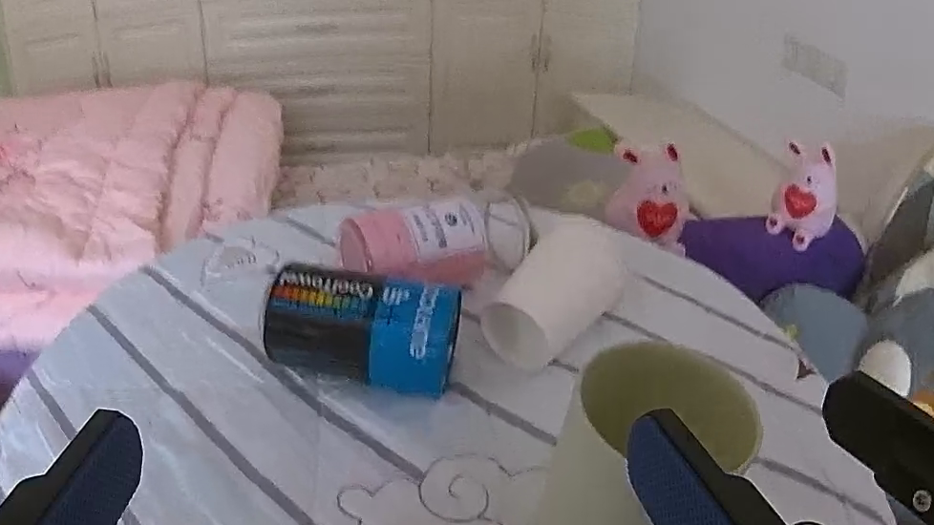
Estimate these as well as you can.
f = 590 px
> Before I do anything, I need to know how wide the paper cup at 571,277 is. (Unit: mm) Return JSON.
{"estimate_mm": 59}
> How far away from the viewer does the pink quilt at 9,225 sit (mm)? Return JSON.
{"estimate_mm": 808}
